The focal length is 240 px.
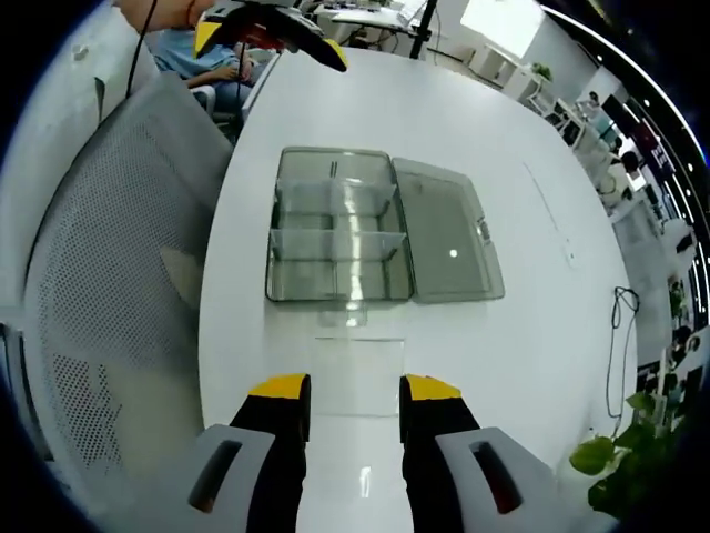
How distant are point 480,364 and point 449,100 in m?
0.560

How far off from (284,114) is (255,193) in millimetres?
171

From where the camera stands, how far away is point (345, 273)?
0.736 ft

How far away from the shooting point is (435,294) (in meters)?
0.200

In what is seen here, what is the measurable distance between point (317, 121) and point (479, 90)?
25.32 inches

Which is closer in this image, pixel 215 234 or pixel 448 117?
pixel 215 234

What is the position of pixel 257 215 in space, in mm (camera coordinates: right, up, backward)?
(-105, 60, -232)

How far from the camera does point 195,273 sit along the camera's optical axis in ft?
0.689

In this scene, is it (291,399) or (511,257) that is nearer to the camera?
(291,399)

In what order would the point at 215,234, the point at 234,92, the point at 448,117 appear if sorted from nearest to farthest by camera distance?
the point at 215,234 → the point at 448,117 → the point at 234,92

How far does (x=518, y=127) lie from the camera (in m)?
0.475

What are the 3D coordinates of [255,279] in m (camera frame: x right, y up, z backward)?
(-0.095, -0.007, -0.209)

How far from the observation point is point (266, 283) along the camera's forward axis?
164 millimetres

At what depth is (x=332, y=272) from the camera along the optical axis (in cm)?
22.2

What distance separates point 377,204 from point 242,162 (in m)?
0.184

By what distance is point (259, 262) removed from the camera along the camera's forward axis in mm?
215

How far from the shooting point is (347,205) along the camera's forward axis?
0.238m
